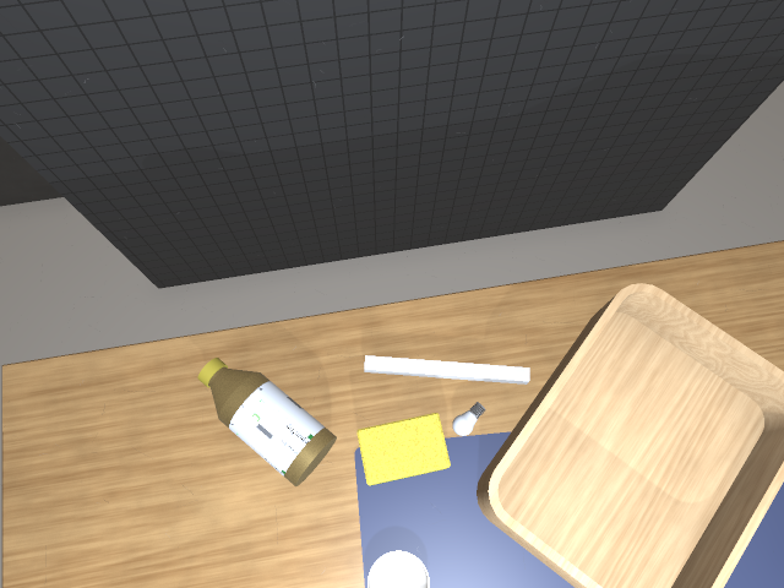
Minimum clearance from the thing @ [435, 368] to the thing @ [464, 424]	1.0 inches
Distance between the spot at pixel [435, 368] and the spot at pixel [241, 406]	8.2 inches
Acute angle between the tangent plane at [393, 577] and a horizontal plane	0 deg
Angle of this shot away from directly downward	17 deg
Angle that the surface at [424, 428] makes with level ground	0 deg
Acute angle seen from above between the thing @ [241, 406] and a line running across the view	39 deg
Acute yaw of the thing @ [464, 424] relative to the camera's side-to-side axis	44 deg
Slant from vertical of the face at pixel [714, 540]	0 deg
